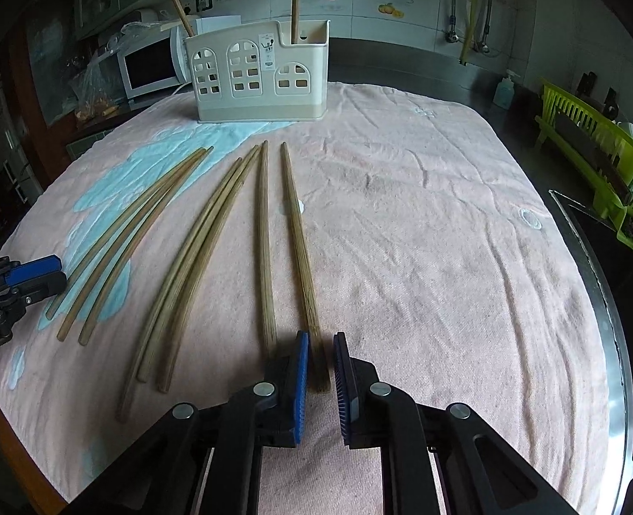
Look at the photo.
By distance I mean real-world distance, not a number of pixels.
Distance (the spot at <446, 121>, the spot at <371, 397>): 17.1 inches
nearer the camera, the spot at <521, 363> or the spot at <376, 430>: the spot at <376, 430>
estimated depth of the spot at <446, 121>: 13.8 inches
relative depth the spot at <246, 64> wrt the spot at <451, 226>: 3.0 inches
estimated 3D distance, the spot at <376, 430> to the spot at <360, 97>: 19.0 inches
